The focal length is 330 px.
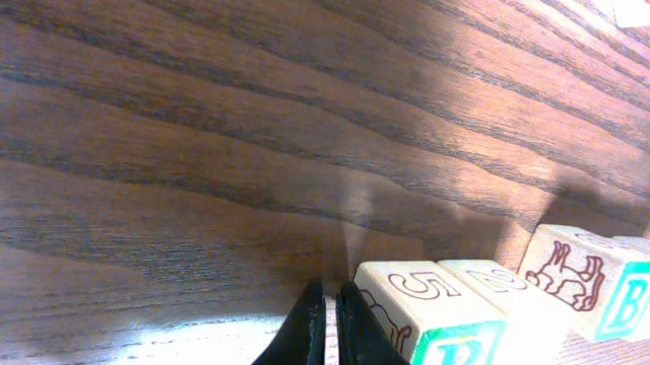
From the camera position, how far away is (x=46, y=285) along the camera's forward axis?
0.067 meters

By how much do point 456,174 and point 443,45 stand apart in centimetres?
3.9

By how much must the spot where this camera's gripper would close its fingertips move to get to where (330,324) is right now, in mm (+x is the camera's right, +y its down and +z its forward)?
(2, 10, 5)

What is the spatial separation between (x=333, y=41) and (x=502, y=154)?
0.228 feet

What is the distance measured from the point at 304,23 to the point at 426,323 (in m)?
0.072

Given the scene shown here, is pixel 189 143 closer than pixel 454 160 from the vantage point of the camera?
Yes

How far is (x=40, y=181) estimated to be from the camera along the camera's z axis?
0.203 ft

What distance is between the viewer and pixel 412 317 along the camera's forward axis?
75mm

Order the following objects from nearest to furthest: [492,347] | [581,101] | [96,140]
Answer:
[96,140], [492,347], [581,101]

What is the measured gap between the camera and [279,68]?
7.3cm

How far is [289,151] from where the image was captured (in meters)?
0.080

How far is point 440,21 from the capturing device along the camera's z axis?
0.085 m

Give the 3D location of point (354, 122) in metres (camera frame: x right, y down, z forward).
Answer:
(0.007, -0.016, 0.084)

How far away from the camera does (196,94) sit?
68 millimetres

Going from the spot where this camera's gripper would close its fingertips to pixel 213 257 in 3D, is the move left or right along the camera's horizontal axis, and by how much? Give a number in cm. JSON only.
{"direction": "left", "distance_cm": 2.7}

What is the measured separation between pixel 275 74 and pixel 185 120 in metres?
0.022

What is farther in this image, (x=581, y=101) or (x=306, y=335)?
(x=581, y=101)

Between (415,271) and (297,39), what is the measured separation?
7.0cm

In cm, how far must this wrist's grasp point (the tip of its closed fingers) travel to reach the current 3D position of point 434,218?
4.3

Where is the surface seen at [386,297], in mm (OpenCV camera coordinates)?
(15, 29, 83)

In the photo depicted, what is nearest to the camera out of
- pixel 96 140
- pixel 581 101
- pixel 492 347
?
pixel 96 140

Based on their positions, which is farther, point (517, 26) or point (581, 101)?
point (581, 101)

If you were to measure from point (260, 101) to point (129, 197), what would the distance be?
34mm

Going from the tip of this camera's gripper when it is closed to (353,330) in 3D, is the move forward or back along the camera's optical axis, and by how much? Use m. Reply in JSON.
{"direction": "back", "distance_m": 0.030}

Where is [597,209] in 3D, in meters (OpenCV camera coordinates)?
(0.118, 0.011, 0.142)

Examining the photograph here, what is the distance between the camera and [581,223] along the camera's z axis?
0.460ft

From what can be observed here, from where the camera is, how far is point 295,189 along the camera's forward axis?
0.083 metres
